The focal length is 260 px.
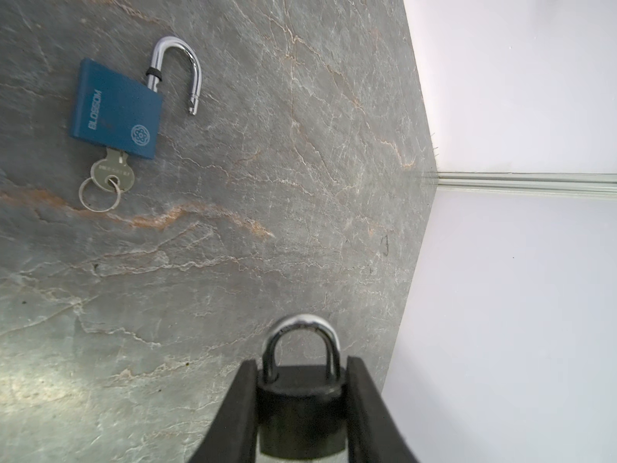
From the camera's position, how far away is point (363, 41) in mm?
326

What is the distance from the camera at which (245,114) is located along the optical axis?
0.203 m

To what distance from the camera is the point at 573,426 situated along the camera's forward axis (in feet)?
1.624

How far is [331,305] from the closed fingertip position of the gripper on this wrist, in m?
0.269

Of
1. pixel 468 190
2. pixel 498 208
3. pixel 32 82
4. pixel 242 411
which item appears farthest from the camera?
pixel 468 190

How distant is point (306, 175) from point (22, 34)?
0.210m

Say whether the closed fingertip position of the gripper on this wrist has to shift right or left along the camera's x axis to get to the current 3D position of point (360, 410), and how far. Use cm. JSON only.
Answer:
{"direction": "right", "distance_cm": 1.9}

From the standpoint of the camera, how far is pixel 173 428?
7.53 inches

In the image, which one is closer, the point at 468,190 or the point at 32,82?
the point at 32,82

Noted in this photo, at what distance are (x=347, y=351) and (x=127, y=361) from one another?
1.076ft

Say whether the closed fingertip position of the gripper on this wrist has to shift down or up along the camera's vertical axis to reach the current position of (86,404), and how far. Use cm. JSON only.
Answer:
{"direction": "down", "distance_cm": 4.3}

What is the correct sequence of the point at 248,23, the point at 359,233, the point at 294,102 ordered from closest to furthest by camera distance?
the point at 248,23 < the point at 294,102 < the point at 359,233

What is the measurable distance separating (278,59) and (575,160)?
710 mm

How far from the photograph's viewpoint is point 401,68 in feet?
1.400

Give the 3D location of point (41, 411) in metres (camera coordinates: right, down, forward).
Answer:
(-0.139, 0.087, 0.129)

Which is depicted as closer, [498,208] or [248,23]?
[248,23]

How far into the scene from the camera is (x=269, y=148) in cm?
22.8

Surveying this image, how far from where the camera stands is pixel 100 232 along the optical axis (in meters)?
0.139

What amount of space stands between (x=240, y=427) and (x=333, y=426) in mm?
34

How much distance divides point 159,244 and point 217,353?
0.102 m

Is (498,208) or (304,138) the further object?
(498,208)

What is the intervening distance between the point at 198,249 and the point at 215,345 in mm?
79

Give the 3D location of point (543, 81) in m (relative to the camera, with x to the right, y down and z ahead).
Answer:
(0.414, -0.248, 0.477)

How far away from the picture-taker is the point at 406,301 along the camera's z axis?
0.650m

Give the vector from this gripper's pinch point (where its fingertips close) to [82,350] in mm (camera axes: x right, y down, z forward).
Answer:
(-121, 12, 45)

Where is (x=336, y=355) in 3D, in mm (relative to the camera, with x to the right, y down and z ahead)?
(10, 40, 91)

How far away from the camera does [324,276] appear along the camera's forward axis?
331 mm
